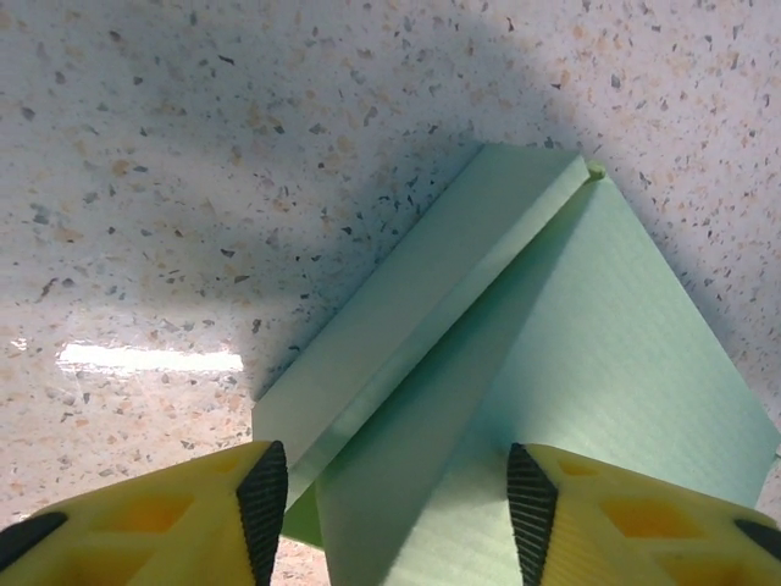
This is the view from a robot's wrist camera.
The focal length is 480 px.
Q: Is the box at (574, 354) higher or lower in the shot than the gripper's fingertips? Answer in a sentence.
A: The box at (574, 354) is higher in the shot.
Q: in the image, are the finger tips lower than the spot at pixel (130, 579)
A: No.
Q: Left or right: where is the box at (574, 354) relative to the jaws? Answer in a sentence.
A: Relative to the end effector, the box at (574, 354) falls on the right.
